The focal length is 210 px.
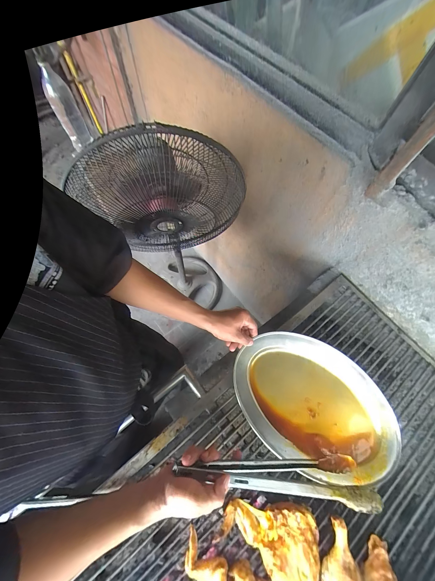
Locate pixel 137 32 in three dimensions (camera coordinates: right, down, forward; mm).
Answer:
(-233, -756, 627)

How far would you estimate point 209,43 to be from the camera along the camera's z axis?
498mm

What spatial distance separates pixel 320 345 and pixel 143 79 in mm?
1050

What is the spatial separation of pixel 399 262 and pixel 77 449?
69.3 centimetres

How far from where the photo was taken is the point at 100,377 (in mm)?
303

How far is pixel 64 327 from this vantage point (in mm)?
250

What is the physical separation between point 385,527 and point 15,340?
70.1cm

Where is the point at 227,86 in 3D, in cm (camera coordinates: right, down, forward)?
(2.5, -49.4, 51.9)

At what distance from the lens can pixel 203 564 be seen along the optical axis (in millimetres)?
380

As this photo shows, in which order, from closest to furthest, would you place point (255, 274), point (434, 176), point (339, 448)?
point (434, 176) < point (339, 448) < point (255, 274)

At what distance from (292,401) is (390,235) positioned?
1.420ft

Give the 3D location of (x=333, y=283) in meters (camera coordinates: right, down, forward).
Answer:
(0.331, -0.020, 0.611)

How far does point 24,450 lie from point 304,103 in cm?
71.0

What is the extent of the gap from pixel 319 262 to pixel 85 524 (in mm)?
771

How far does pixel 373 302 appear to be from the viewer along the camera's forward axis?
60.1cm

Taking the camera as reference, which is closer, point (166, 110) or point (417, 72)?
point (417, 72)

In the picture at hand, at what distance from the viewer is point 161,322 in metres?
1.36

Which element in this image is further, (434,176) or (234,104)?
(234,104)

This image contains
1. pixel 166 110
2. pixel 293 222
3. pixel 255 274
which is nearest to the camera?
pixel 293 222

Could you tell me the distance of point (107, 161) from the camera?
484 millimetres

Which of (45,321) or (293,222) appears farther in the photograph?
(293,222)

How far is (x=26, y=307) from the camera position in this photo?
210 millimetres

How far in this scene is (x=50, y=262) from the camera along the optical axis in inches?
9.30
